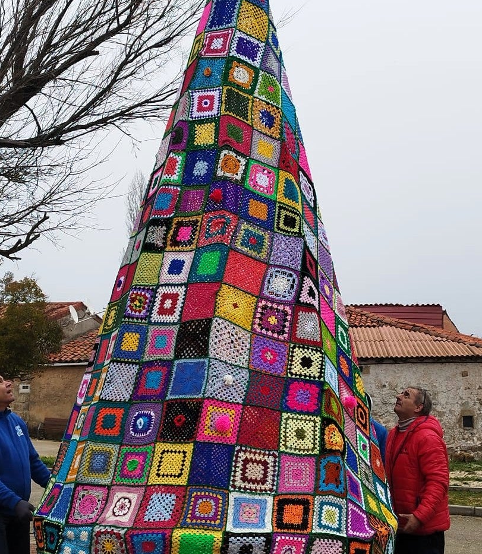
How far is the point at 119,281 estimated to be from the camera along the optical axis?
6.05 meters

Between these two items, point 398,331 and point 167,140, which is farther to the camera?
point 398,331

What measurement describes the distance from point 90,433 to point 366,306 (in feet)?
100

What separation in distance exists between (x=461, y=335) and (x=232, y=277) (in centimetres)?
2445

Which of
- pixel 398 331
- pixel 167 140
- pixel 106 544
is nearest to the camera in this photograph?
pixel 106 544

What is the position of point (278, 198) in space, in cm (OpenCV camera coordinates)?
(24, -50, 575)

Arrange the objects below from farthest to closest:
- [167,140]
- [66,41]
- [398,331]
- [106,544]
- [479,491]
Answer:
[398,331]
[479,491]
[66,41]
[167,140]
[106,544]

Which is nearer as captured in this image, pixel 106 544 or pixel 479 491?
pixel 106 544

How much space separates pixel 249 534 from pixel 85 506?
937 millimetres

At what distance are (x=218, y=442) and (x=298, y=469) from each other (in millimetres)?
469

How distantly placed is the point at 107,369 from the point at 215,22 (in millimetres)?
2362

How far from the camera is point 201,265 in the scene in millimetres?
5548

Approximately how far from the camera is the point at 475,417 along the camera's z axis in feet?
78.4

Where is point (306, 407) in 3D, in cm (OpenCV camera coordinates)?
(38, 75, 528)

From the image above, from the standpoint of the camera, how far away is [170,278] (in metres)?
5.62

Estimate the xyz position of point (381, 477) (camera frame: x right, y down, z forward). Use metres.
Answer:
(0.90, 1.28, 5.87)

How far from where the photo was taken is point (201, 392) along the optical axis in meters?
5.24

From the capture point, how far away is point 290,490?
507cm

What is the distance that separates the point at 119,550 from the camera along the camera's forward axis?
4.94 meters

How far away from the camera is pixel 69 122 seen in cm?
1039

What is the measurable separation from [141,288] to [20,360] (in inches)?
844

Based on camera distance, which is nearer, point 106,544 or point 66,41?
point 106,544

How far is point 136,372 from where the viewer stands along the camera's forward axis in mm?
5481
